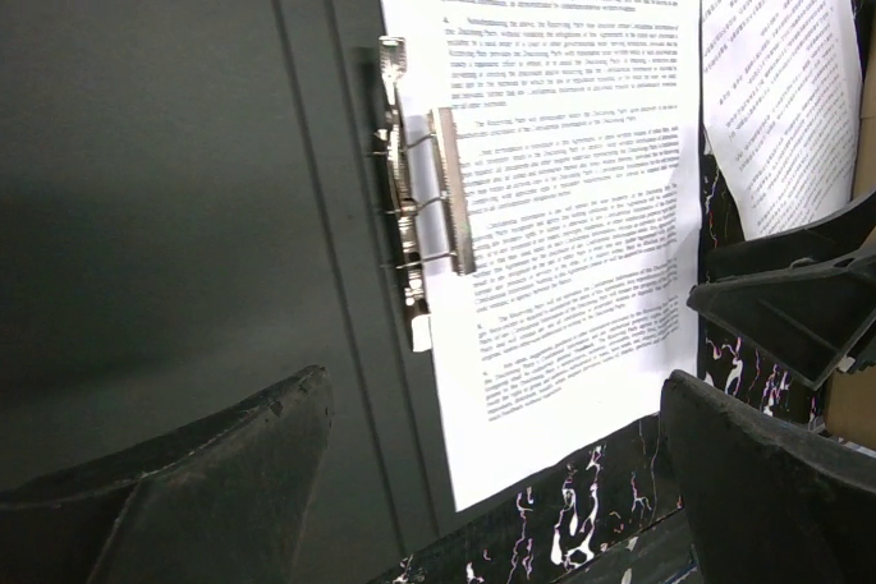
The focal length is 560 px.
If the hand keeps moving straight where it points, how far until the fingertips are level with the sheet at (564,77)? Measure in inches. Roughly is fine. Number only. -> 7
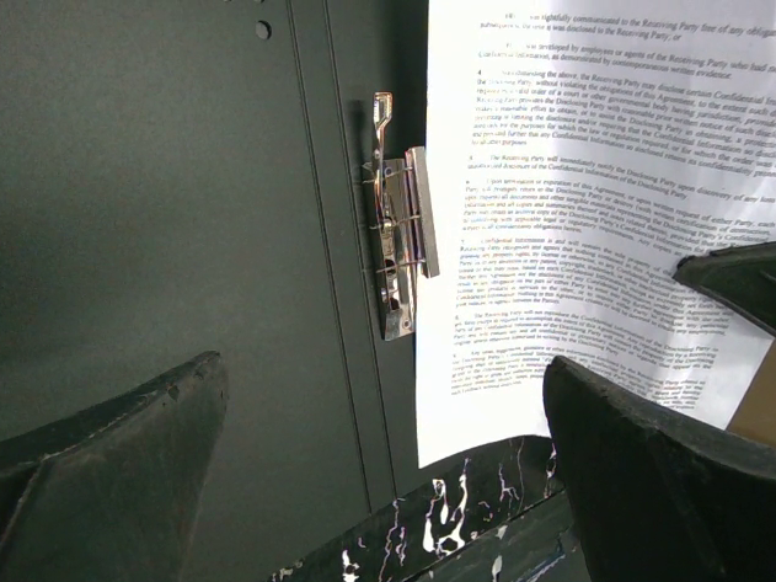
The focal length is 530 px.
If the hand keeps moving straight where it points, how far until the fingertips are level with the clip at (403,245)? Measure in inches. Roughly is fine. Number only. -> 5
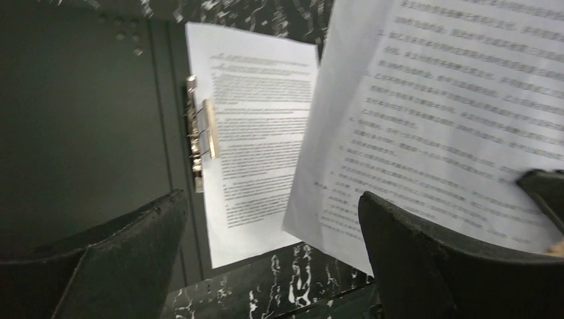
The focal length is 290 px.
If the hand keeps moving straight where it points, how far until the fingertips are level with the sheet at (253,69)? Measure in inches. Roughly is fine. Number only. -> 10
